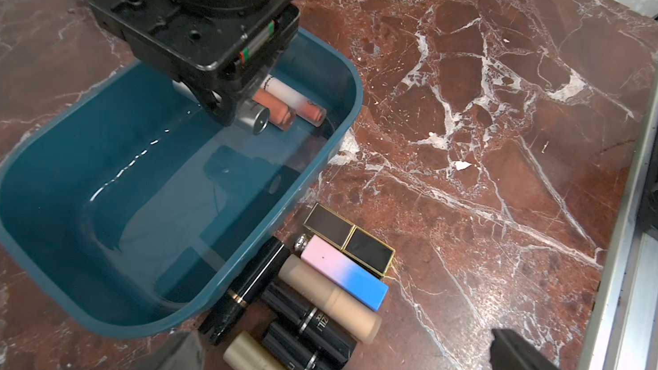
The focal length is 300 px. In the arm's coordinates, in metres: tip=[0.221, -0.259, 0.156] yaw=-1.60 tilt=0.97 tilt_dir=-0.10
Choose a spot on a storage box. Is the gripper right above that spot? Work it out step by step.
Storage box: at (47, 197)
Where the gripper would land: (325, 348)
Gap right in the picture ≈ -0.206 m
Gap up in the picture ≈ 0.092 m
Picture right, in the arm's axes = (cos(yaw), sin(yaw)) = (cos(-1.60), sin(-1.60)) = (-0.029, -1.000)
Picture up, in the arm's axes = (-sin(yaw), cos(yaw)) = (1.000, -0.029)
Move = gap right × picture right + gap up × picture up = -0.206 × (-0.029, -1.000) + 0.092 × (1.000, -0.029) = (0.098, 0.203) m
Target = tip + move = (0.221, -0.259) + (0.098, 0.203) = (0.319, -0.056) m
Length of the move = √(0.098² + 0.203²) = 0.225 m
Lined up (within 0.02 m)? 0.225 ≥ 0.02, so no
